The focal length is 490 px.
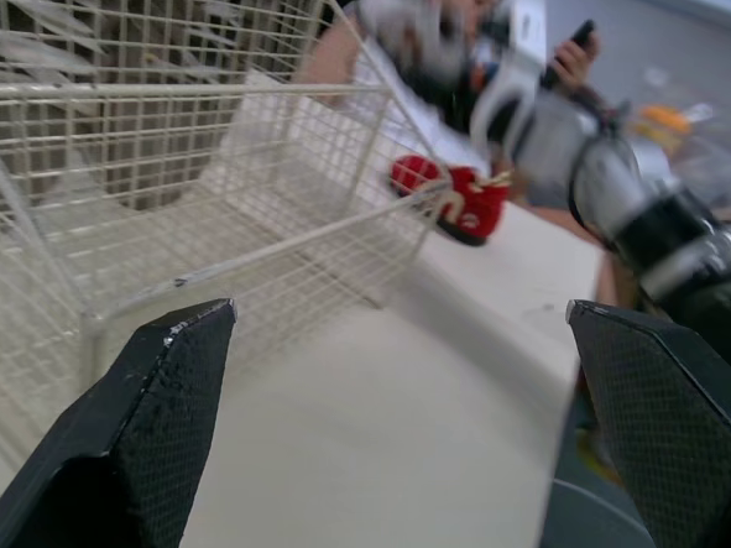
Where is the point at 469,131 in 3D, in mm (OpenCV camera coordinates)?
(83, -114, 391)

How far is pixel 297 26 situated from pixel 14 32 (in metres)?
0.180

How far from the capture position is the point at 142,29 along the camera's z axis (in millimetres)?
250

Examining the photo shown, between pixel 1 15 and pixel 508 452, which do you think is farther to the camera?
pixel 508 452

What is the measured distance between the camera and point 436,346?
0.367m

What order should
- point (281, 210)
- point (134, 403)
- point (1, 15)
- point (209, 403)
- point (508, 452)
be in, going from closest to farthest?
point (134, 403)
point (209, 403)
point (1, 15)
point (508, 452)
point (281, 210)

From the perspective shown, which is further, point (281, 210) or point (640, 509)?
point (281, 210)

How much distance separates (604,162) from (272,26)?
23.8 centimetres

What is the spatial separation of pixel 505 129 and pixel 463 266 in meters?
0.163

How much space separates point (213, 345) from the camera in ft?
0.284

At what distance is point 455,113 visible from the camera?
394mm

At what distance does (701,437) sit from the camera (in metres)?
0.064

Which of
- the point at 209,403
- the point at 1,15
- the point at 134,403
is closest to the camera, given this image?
the point at 134,403

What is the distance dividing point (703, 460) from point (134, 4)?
11.24 inches

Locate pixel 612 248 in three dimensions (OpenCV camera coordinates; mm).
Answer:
(170, -18, 335)

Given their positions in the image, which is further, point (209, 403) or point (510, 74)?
point (510, 74)

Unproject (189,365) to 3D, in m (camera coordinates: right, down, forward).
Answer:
(-0.028, 0.014, 0.076)

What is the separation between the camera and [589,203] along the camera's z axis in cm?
33.6

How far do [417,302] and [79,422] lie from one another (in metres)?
0.357

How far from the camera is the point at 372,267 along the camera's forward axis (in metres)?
0.422

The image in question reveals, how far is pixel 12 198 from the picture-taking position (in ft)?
0.427

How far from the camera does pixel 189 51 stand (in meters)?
0.274

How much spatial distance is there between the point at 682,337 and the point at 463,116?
34.4 cm
